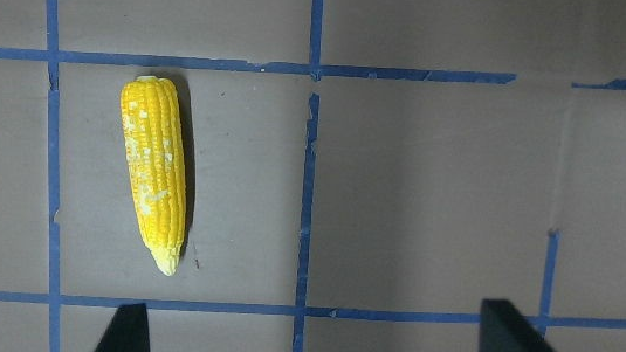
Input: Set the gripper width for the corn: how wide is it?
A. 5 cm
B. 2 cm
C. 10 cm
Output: A.
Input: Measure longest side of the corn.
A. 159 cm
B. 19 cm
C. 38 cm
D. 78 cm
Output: B.
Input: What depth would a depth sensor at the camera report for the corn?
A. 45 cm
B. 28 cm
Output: A.
